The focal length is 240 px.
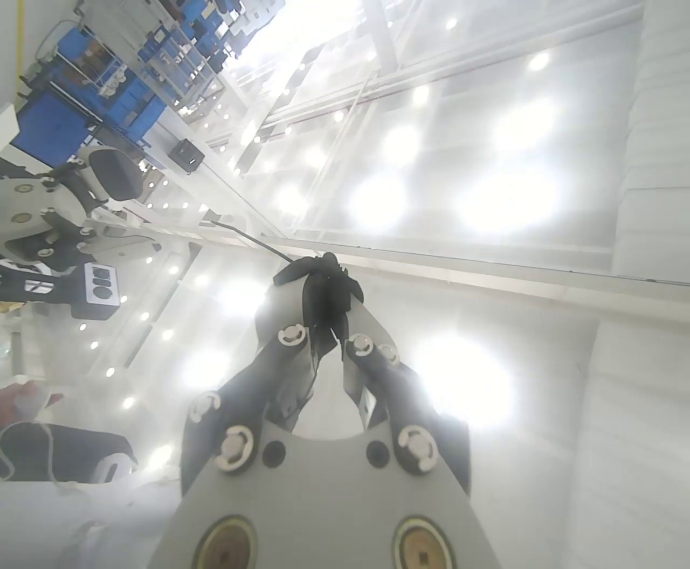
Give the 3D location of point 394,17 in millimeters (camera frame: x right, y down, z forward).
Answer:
(1348, -5684, 5145)

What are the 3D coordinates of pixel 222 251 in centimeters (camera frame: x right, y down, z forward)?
(-266.4, -75.2, 583.4)

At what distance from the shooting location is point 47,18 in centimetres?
294.3

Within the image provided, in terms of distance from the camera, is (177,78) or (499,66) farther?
(177,78)

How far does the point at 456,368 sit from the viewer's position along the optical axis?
2.27 metres

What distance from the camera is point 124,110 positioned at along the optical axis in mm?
4127

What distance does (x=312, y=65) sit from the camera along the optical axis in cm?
570.5

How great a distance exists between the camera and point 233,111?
563.6 centimetres

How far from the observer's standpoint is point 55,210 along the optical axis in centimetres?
20.6

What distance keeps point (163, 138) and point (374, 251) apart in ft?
15.34

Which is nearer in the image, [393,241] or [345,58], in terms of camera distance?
[393,241]

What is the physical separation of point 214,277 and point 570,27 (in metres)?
7.34

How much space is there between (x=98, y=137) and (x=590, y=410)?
712.4 cm

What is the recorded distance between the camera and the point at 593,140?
8.333 ft

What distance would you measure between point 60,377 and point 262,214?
5.64 m

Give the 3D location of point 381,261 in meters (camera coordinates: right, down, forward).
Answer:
(0.690, -0.293, 3.300)

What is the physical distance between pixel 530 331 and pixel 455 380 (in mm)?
753

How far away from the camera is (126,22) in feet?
11.44

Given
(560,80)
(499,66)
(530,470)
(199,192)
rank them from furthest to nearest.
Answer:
1. (199,192)
2. (499,66)
3. (560,80)
4. (530,470)

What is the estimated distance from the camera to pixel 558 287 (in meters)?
1.93

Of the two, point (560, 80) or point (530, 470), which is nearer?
point (530, 470)

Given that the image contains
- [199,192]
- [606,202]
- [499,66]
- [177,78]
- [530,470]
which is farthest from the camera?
[199,192]

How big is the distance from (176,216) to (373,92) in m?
5.38
